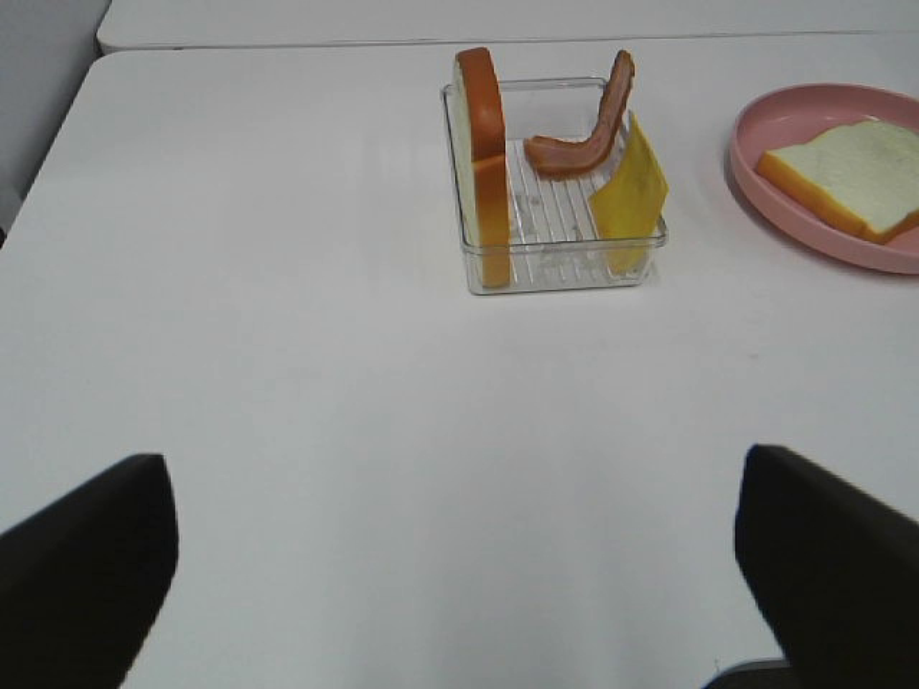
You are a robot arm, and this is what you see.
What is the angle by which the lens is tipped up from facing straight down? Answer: 38°
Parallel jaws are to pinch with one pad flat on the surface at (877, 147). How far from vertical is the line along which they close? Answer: 3°
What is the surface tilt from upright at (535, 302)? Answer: 90°
